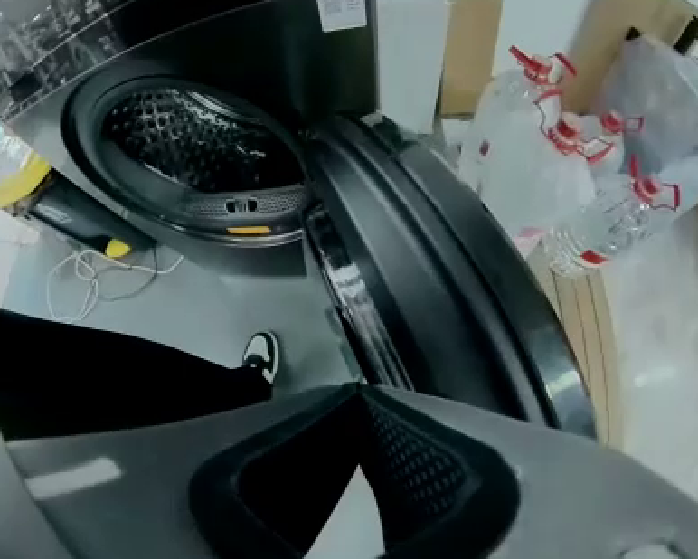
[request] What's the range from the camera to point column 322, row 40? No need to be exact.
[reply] Roughly 19 cm
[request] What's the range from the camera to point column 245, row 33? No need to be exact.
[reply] Roughly 18 cm
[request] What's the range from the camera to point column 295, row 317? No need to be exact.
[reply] Roughly 82 cm
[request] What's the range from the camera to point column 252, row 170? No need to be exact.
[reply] Roughly 53 cm
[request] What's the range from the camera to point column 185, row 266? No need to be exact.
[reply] Roughly 89 cm
